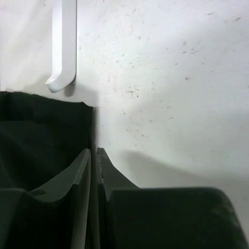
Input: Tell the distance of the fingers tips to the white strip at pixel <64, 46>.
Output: approximately 150 millimeters
